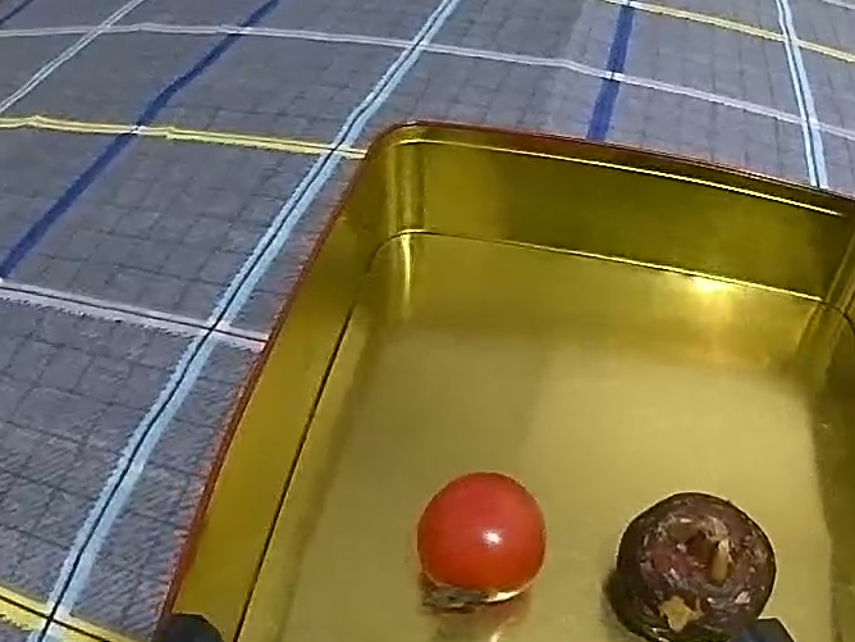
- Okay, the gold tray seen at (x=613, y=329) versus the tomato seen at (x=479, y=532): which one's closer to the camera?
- The tomato.
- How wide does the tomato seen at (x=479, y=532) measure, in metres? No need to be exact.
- 0.03 metres.
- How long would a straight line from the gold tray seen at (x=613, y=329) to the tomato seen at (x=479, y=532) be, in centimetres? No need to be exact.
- 10 centimetres.
